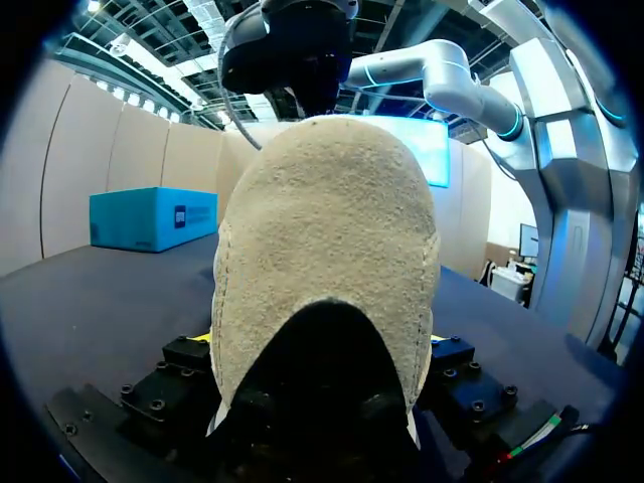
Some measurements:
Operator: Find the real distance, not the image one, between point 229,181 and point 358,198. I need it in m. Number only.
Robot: 2.74
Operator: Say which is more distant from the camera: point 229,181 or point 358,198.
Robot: point 229,181
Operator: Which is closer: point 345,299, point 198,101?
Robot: point 345,299
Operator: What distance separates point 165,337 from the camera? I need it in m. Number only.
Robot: 0.13
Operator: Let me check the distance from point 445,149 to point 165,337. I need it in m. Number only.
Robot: 2.17
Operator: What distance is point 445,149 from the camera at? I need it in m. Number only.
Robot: 1.58
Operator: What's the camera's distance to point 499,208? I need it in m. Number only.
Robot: 2.17
